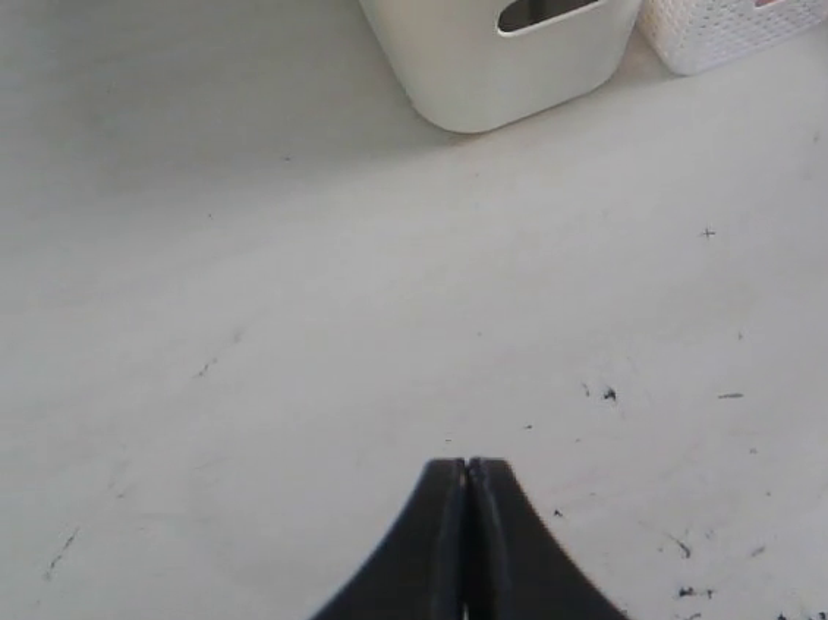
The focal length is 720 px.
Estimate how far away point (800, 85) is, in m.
0.496
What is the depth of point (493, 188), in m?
0.471
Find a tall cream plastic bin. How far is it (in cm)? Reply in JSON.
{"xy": [474, 76], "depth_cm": 42.7}
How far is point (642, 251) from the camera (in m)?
0.450
